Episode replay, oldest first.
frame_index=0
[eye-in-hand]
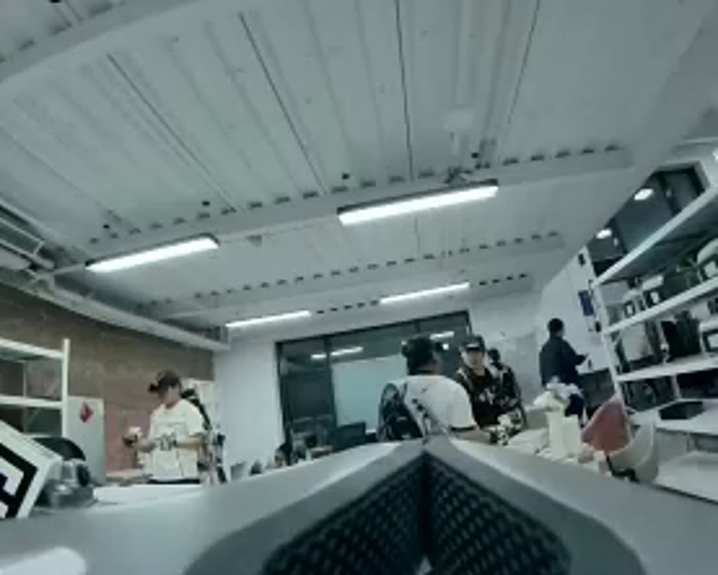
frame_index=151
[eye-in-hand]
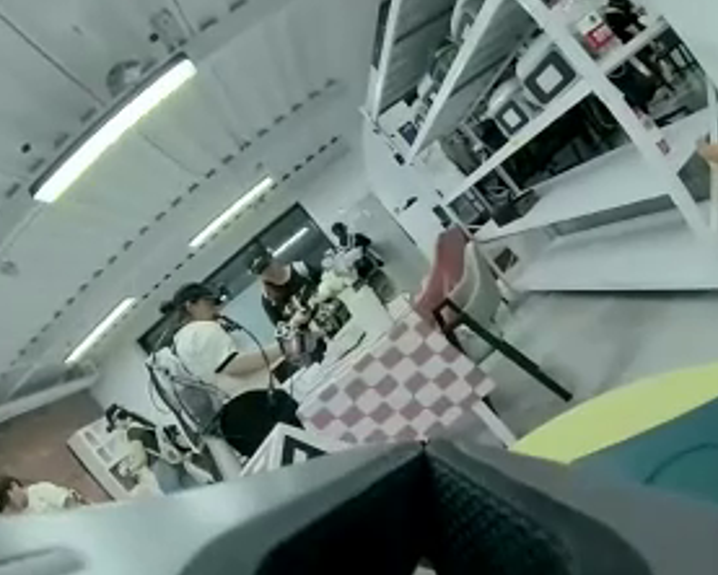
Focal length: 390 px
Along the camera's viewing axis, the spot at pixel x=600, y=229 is 2.27 metres out.
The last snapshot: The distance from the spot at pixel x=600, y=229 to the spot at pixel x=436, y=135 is 1.29 metres.
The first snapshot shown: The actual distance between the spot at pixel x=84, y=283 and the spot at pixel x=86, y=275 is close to 0.25 metres.
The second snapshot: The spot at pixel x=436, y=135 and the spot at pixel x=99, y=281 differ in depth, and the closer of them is the spot at pixel x=436, y=135.
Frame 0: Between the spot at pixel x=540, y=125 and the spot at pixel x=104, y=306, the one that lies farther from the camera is the spot at pixel x=104, y=306.
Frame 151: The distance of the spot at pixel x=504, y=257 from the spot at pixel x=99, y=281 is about 4.42 metres.
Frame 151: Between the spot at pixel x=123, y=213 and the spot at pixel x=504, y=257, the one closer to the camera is the spot at pixel x=123, y=213.
